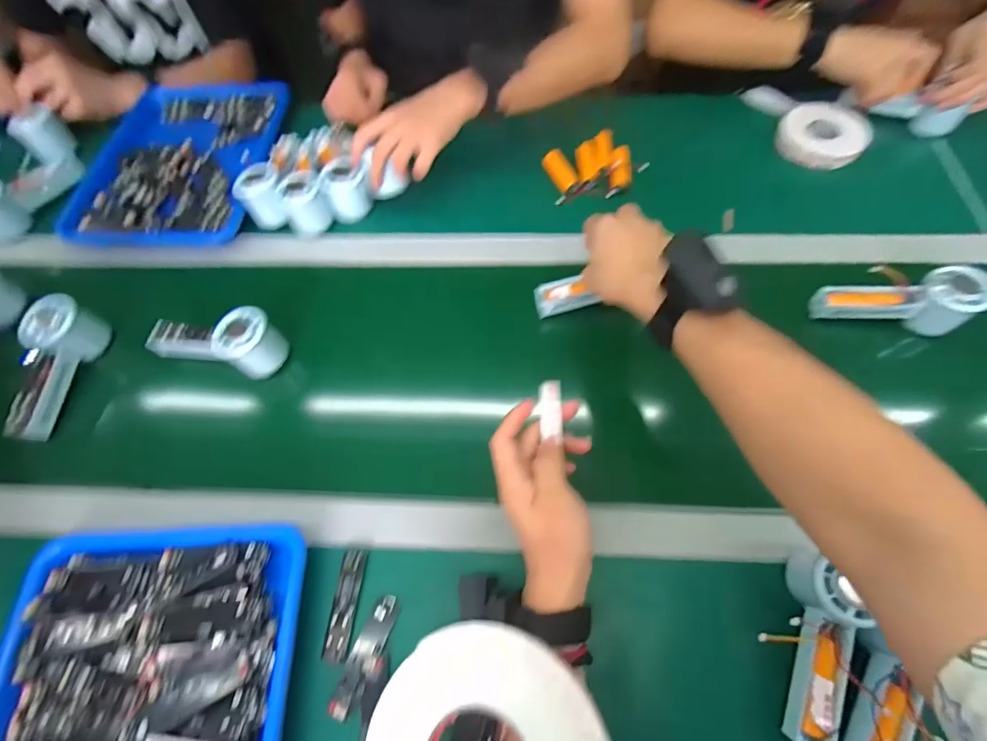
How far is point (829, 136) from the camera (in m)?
0.641
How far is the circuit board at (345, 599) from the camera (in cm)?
41.6
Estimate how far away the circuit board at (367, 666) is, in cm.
39.7
